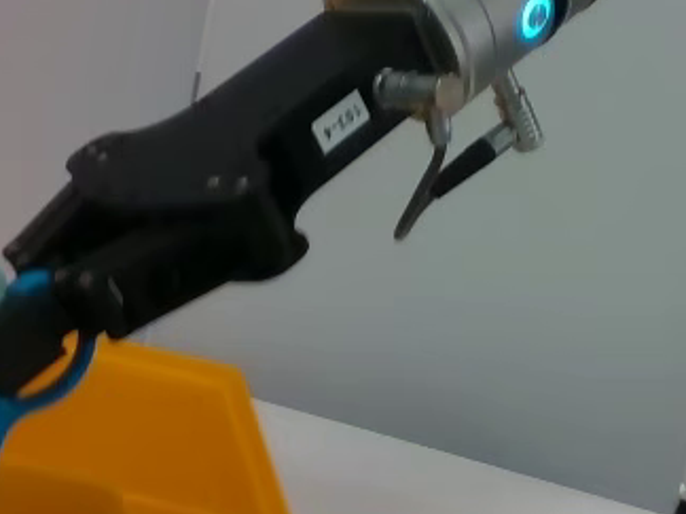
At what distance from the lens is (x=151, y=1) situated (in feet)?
2.594

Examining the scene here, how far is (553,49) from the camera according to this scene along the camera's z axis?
0.856 m

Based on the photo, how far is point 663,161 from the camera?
866 millimetres

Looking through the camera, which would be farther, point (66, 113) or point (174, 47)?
point (174, 47)

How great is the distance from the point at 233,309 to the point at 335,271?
0.077 meters

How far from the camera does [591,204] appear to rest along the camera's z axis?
0.875 metres

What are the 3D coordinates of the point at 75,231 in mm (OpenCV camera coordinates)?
(-68, -7, 337)

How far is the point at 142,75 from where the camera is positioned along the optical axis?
80.5cm

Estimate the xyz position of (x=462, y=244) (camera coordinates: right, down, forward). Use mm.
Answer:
(83, -9, 889)

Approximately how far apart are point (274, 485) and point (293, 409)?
1.263 ft

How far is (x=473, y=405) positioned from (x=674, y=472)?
15.1 centimetres

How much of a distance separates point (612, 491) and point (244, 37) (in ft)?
1.347

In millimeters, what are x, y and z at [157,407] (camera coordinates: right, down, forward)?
(-74, 60, 532)

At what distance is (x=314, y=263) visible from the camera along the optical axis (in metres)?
0.903

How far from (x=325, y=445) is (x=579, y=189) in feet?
0.809

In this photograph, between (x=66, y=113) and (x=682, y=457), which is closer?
(x=66, y=113)

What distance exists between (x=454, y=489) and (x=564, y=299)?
18.1cm

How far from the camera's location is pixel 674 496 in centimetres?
91.3

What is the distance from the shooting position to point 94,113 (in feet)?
2.494

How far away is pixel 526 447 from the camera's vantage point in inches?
35.97
